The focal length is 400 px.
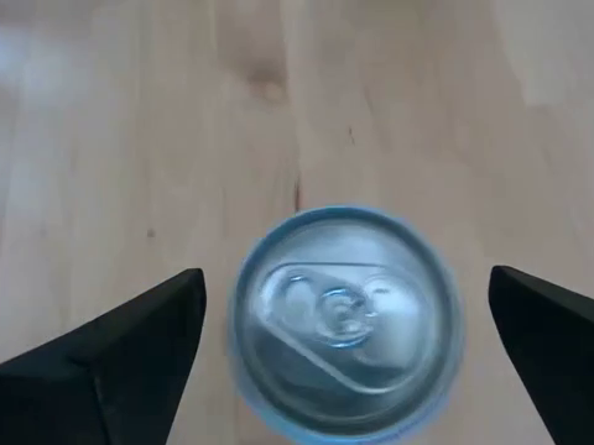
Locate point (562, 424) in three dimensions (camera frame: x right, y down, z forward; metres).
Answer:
(0.053, 0.040, 0.077)

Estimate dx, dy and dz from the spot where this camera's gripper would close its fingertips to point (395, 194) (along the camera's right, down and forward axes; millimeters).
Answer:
(44, -35, 121)

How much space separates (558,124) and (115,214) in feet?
0.892

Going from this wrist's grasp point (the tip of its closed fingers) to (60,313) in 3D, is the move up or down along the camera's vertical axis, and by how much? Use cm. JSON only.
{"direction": "down", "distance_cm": 3.2}

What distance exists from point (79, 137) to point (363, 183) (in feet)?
0.618

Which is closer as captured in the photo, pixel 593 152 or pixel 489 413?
pixel 489 413

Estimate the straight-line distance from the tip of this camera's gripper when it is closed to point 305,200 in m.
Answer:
0.130

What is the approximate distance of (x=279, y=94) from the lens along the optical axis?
0.262 m

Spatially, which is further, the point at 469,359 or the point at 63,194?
the point at 63,194

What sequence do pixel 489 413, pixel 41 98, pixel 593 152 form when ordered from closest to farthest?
pixel 489 413, pixel 593 152, pixel 41 98

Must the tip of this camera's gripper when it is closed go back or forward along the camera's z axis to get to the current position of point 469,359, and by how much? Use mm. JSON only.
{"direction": "forward", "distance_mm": 88}

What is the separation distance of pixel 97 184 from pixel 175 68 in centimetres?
9.6

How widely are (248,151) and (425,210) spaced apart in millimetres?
112

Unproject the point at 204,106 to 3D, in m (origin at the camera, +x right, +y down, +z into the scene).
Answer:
(-0.060, -0.076, 0.265)

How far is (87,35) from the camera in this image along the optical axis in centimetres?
29.9

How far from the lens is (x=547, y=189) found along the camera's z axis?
0.222 meters

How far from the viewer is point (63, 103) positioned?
278mm

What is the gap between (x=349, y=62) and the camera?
265mm

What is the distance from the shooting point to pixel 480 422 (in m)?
0.187

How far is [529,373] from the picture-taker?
87 mm

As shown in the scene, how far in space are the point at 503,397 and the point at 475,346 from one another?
0.026 metres

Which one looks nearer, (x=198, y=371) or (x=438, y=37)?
(x=198, y=371)

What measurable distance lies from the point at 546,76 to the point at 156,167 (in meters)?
0.251

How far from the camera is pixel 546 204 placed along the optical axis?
0.219m

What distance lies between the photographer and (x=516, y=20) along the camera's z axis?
263mm

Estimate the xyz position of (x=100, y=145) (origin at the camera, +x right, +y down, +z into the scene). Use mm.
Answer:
(-128, -50, 263)

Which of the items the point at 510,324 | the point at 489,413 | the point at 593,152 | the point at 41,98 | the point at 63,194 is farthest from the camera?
the point at 41,98
